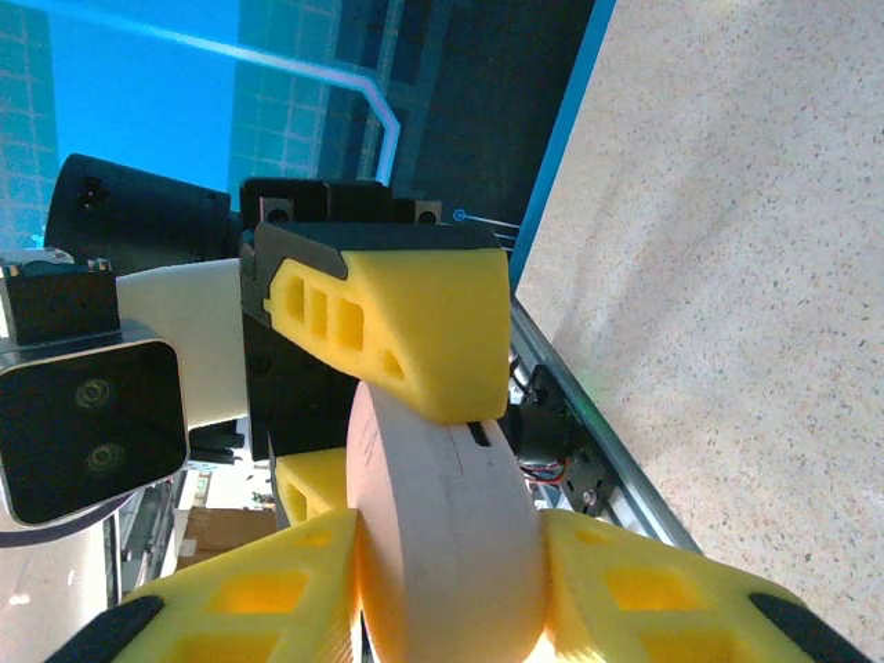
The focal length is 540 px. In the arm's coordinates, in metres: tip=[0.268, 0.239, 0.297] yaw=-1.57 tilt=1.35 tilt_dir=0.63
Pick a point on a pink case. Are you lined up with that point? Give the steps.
Pink case: at (442, 540)
Going straight down, the gripper lands: right of the picture
Offset right in the picture: about 0.016 m (measured parallel to the ground, though from here the point appears left of the landing spot)
Offset up in the picture: about -0.002 m
Picture right, in the arm's axes = (cos(yaw), sin(yaw)) = (cos(-1.57), sin(-1.57)) = (0.001, -1.000)
Picture up, in the arm's axes = (-sin(yaw), cos(yaw)) = (1.000, 0.001)
Move = offset right * picture right + offset up * picture up = 0.016 * (0.001, -1.000) + (-0.002) * (1.000, 0.001) = (-0.002, -0.016) m
New position = tip + move = (0.268, 0.239) + (-0.002, -0.016) = (0.266, 0.223) m
Distance to move = sqrt((-0.002)^2 + (-0.016)^2) = 0.016 m
Lined up (within 0.02 m)? 0.016 < 0.02, so yes
